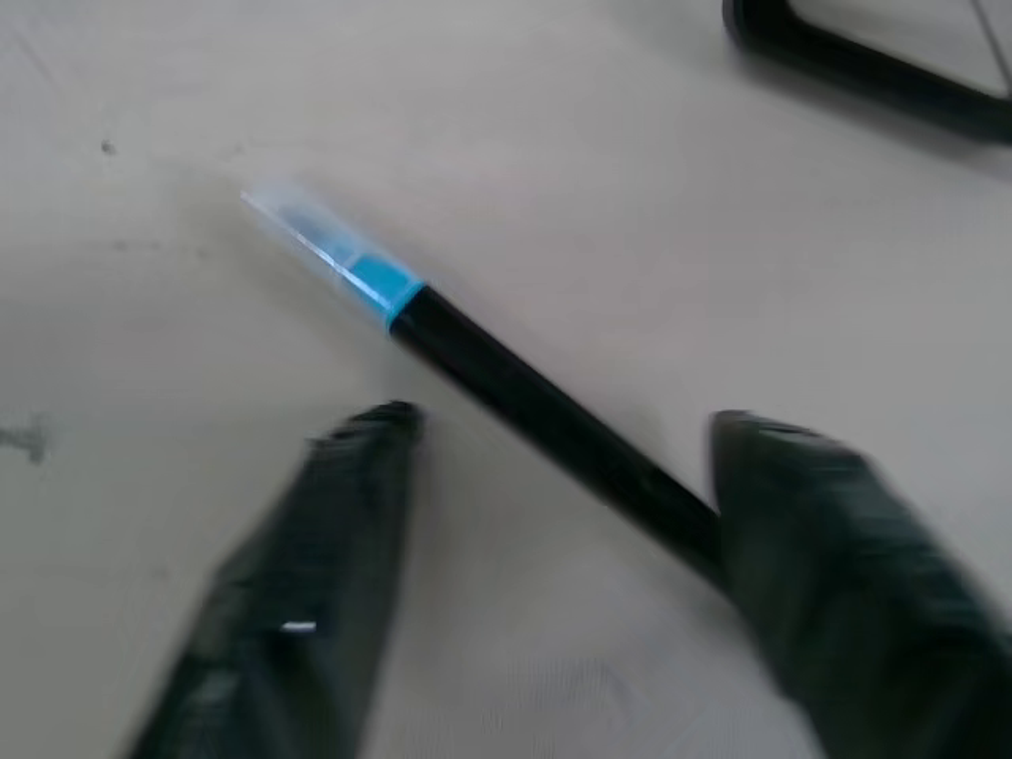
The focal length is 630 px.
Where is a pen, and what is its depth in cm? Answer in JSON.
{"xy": [416, 315], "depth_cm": 10.2}
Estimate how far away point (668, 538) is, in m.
0.097
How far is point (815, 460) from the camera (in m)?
0.074
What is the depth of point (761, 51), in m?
0.128
